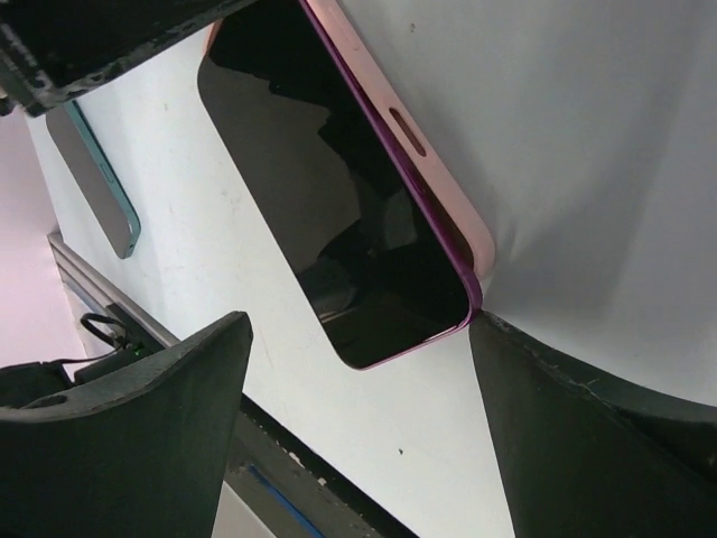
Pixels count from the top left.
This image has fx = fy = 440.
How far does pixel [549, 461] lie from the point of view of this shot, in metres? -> 0.087 m.
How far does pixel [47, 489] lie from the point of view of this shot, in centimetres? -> 5.8 cm.
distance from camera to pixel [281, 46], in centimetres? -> 16.4 cm.
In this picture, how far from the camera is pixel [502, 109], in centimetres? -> 12.9 cm.
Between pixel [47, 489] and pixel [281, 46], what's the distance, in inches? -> 6.1 in.
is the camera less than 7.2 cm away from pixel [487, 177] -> Nope.
